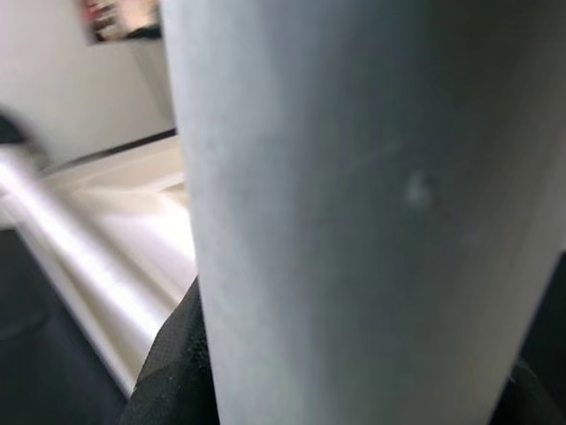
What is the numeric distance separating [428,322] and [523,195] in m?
0.022

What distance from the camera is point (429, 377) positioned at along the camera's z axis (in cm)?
5.6

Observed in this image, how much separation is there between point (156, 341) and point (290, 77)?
0.169ft

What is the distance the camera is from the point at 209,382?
0.064 m

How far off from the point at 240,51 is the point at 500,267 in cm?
4.6

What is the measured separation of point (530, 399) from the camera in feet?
0.204

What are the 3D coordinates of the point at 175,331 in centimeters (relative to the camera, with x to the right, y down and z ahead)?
(-2.0, 2.3, 6.6)

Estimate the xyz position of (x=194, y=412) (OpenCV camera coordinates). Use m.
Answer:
(-0.015, 0.034, 0.060)

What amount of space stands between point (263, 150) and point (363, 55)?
17 mm

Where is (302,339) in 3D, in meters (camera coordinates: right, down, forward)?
(0.003, 0.020, 0.054)

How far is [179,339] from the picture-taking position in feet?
0.213

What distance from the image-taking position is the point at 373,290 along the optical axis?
4.9cm

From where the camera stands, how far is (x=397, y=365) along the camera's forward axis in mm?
55

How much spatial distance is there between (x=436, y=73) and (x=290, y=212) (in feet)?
0.078

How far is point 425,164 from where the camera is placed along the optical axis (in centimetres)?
4.3

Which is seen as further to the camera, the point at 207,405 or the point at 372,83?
the point at 207,405

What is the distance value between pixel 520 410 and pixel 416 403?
2.0 cm

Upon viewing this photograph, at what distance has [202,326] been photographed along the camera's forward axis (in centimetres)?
6.7

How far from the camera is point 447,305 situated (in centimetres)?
5.1

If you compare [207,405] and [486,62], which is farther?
[207,405]

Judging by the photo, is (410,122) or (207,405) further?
(207,405)
